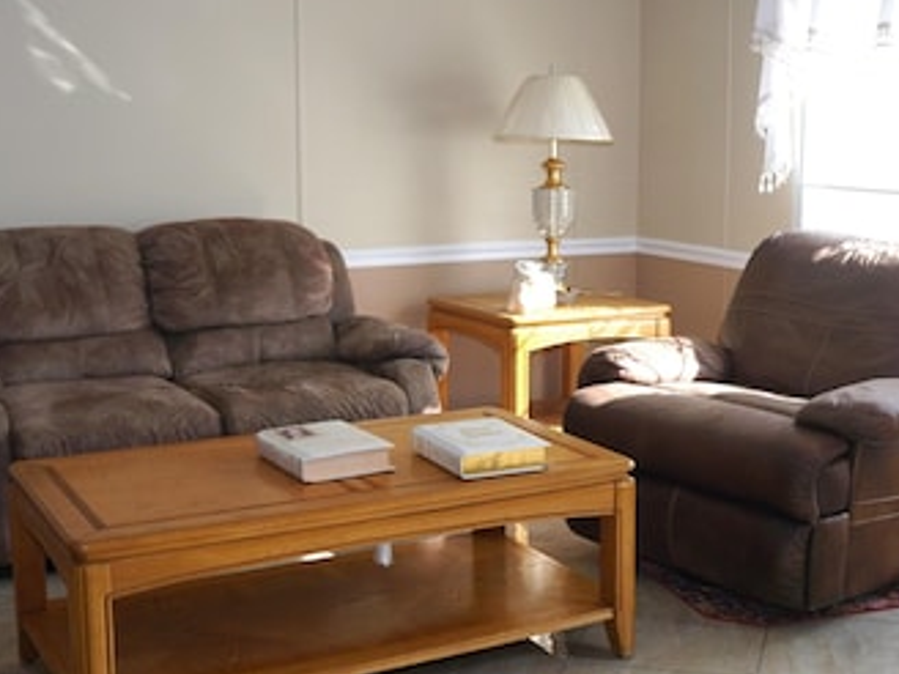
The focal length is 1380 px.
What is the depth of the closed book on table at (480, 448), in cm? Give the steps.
Opposite edges: (420, 456), (546, 441)
Actual span ≈ 28.3 cm
Apparent span = √((546 - 420)² + (456 - 441)²) = 127 px
Depth = focal length × actual span / apparent span = 1380 × 28.3 / 127 = 307.5 cm
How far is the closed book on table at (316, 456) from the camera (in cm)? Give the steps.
Opposite edges: (262, 459), (391, 443)
Actual span ≈ 28.5 cm
Apparent span = √((391 - 262)² + (459 - 443)²) = 130 px
Depth = focal length × actual span / apparent span = 1380 × 28.5 / 130 = 302.5 cm
